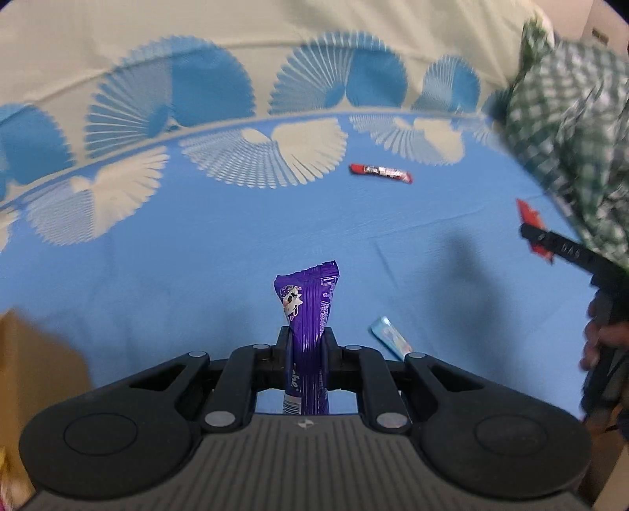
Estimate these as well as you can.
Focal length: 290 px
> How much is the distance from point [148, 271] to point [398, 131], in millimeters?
Roughly 495 mm in a straight line.
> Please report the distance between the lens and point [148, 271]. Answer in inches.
12.0 in, roughly.
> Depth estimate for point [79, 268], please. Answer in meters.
Estimated at 0.292 m.
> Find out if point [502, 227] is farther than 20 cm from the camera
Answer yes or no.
yes
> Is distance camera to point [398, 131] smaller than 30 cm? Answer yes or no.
no
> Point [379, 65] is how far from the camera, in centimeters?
Estimated at 43.4 cm.
